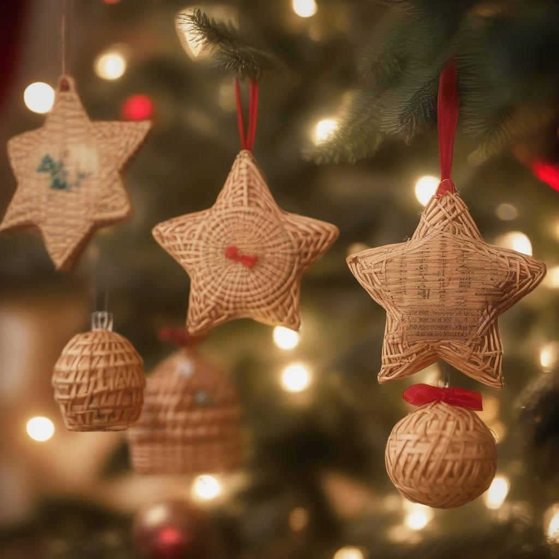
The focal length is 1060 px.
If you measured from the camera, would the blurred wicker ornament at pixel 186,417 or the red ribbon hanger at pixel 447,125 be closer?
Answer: the red ribbon hanger
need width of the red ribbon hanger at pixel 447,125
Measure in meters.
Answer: 0.009 m
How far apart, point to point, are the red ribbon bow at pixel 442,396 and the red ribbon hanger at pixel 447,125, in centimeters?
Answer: 13.3 cm
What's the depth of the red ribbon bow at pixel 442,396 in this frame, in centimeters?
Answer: 52.1 cm
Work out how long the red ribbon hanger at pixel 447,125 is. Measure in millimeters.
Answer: 67 mm
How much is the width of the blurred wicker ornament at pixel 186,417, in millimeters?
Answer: 60 mm
